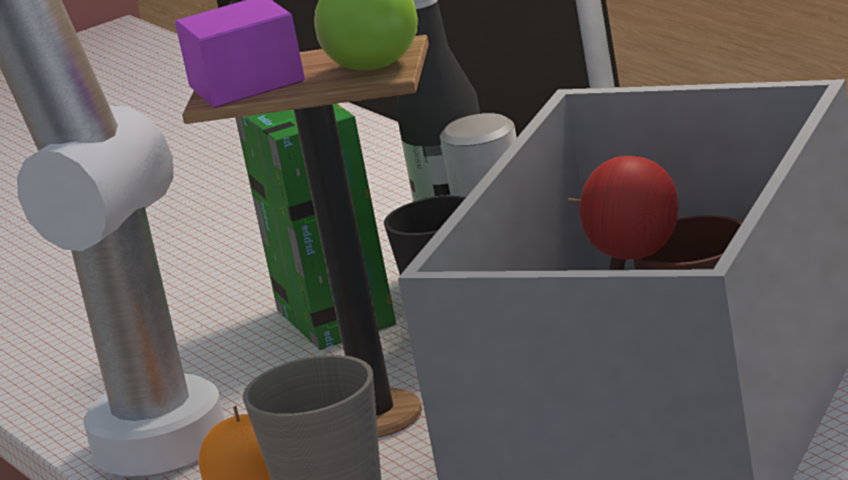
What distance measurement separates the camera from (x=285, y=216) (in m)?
1.93

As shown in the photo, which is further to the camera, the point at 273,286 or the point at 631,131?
the point at 273,286

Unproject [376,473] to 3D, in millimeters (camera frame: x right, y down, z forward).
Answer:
(-29, 141, 1654)

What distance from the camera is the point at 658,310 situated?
5.117 ft

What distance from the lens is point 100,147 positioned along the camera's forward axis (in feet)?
5.73

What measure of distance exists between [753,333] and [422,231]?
39.6 centimetres

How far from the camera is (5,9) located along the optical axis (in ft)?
5.66

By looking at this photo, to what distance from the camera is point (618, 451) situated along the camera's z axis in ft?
5.28

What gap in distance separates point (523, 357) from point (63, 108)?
35.3 cm

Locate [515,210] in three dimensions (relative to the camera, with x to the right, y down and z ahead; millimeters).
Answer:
(59, -19, 1766)

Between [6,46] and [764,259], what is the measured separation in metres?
0.50

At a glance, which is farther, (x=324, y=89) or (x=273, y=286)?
(x=273, y=286)

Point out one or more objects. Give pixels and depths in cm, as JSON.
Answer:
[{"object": "block", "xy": [240, 51], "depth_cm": 170.6}]

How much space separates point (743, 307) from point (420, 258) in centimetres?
19.9

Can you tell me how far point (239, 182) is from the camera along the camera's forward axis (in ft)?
7.54

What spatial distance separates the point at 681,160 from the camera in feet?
6.05

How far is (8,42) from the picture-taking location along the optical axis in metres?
1.73

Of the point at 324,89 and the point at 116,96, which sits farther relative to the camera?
the point at 116,96
